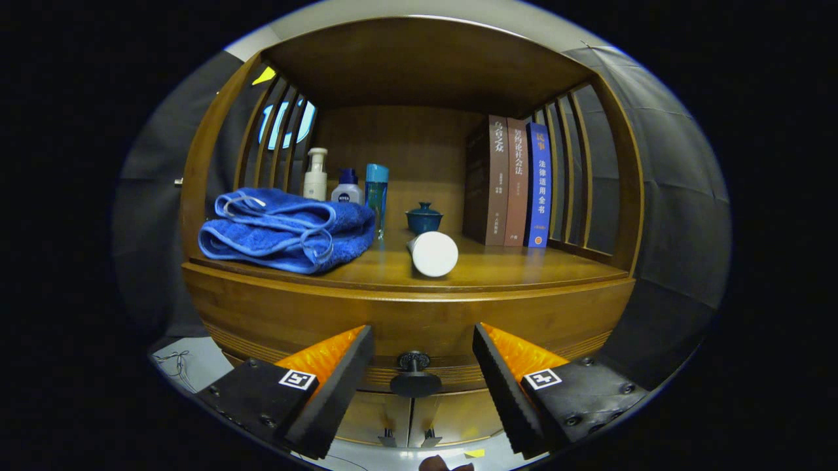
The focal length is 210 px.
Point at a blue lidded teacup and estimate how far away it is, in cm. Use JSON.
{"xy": [424, 219], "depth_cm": 37.6}
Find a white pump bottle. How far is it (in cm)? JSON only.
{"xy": [315, 173], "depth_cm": 33.0}
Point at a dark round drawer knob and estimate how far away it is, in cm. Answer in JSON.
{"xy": [415, 379], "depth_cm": 10.3}
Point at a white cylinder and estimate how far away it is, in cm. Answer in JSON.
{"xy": [433, 254], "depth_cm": 16.9}
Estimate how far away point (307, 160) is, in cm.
41.5
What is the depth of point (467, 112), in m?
0.44
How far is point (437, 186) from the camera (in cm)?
47.5
